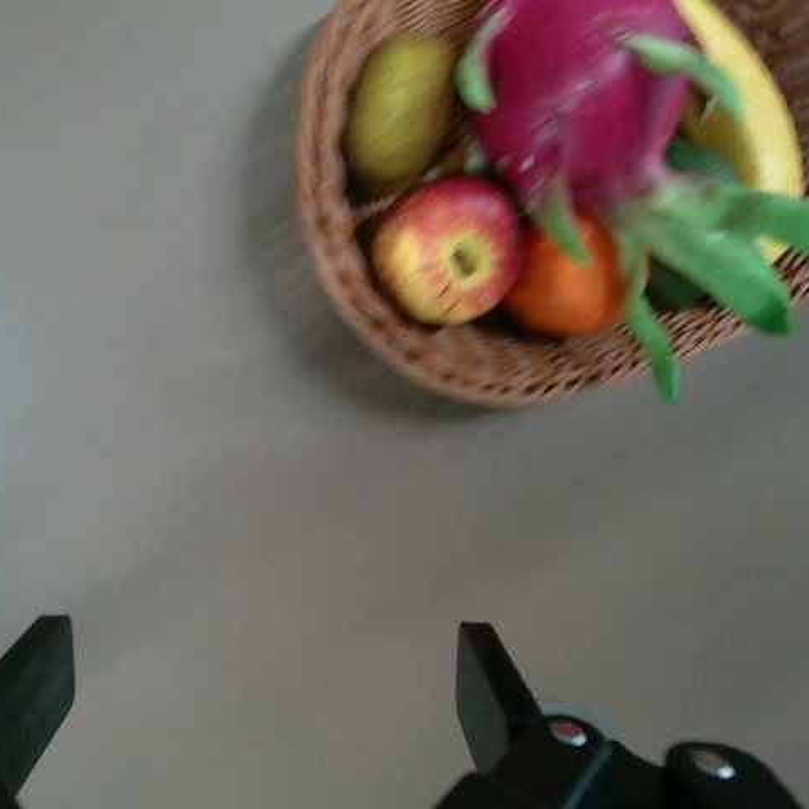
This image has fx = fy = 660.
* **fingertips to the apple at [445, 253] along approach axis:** 158 millimetres
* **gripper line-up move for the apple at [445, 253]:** right by 76 millimetres and up by 124 millimetres
